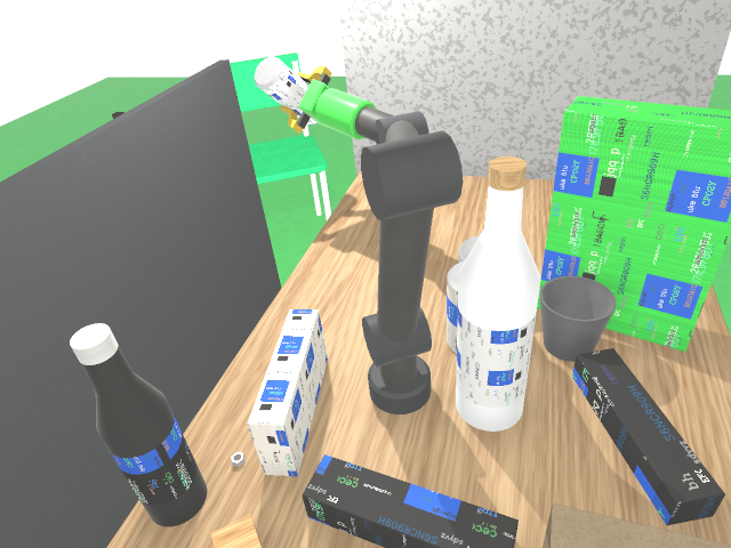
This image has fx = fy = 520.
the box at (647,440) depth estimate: 509 millimeters
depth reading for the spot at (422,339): 556 millimeters
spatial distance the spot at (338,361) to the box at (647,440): 359 millimeters
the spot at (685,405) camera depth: 582 millimeters
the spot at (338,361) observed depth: 685 millimeters
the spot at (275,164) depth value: 2372 millimeters
